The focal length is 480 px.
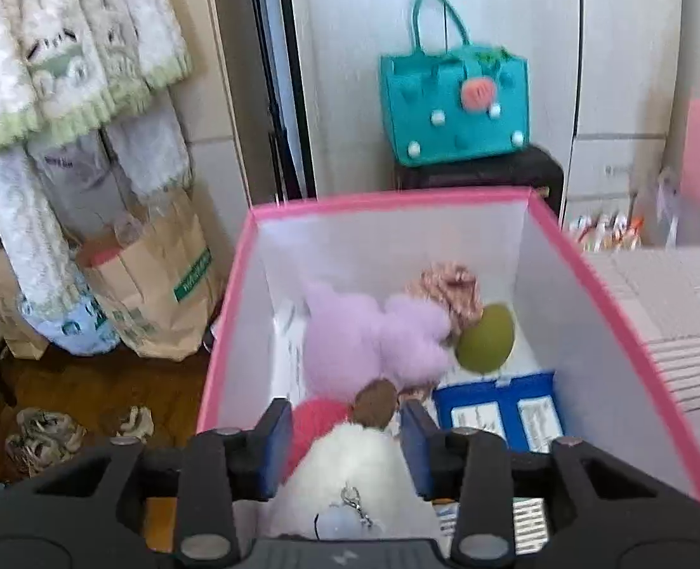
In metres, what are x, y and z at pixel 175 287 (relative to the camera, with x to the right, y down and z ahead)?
(-0.376, 0.004, 0.977)

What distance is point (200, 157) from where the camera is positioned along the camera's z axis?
112.2 centimetres

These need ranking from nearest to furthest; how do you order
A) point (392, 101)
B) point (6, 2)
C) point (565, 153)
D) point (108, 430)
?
point (6, 2)
point (392, 101)
point (108, 430)
point (565, 153)

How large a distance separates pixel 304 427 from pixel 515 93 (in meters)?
0.805

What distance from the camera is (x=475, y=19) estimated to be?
880 mm

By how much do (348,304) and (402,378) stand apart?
6.2 centimetres

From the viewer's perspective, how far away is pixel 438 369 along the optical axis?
0.861 feet

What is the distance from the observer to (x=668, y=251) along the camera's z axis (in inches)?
16.67

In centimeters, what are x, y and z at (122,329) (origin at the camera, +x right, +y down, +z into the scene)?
(-50.7, 9.8, 97.0)

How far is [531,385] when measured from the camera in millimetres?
286

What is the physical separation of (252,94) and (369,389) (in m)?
1.091

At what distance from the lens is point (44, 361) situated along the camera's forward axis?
122.5 cm

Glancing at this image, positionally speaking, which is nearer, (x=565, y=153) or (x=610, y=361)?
(x=610, y=361)

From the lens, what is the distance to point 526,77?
31.69 inches

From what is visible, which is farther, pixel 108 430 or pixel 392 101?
pixel 108 430

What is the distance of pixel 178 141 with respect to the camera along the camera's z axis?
104.5cm

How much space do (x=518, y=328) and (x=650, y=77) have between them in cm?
106.3

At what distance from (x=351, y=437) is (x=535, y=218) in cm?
19.7

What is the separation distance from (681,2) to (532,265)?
114.6cm

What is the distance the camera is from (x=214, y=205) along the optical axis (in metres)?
1.206

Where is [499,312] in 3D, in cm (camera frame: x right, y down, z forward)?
(9.9, 1.8, 30.4)

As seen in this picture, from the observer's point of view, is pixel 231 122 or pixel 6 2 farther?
pixel 231 122

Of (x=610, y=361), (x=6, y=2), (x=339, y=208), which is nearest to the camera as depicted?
(x=610, y=361)
